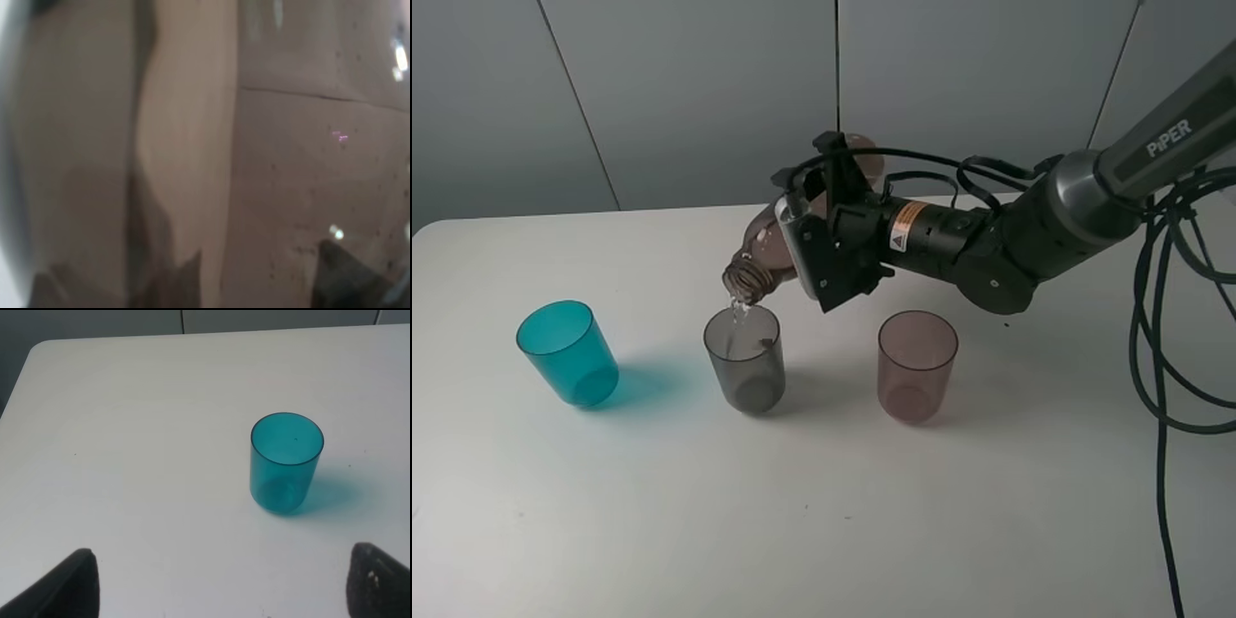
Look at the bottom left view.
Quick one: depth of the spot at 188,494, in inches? 16.5
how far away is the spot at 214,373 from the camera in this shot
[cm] 58.2
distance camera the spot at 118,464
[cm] 45.6
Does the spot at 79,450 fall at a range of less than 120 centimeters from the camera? Yes
